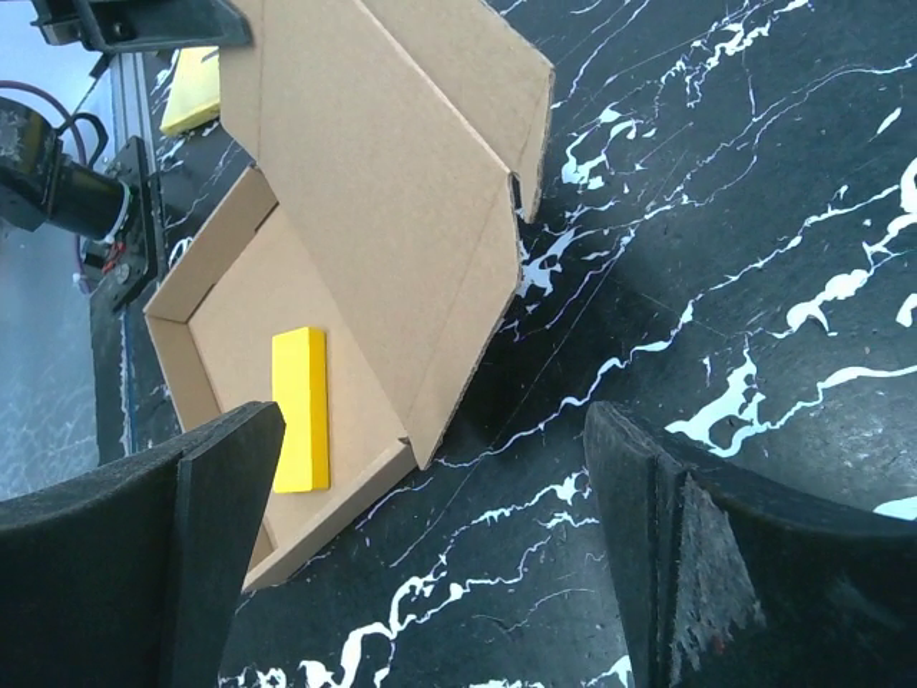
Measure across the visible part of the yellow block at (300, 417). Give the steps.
Real size ≈ 8.9 cm
Opposite edges: (299, 329), (301, 490)
Size in the image = √((301 − 299)² + (490 − 329)²) = 161 px
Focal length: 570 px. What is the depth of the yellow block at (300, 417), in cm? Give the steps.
Depth = focal length × real size ÷ size in the image = 570 × 8.9 ÷ 161 = 31.5 cm
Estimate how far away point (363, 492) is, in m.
0.260
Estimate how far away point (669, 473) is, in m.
0.094
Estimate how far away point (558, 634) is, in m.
0.218
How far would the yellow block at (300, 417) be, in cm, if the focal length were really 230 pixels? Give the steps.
Depth = focal length × real size ÷ size in the image = 230 × 8.9 ÷ 161 = 12.7 cm
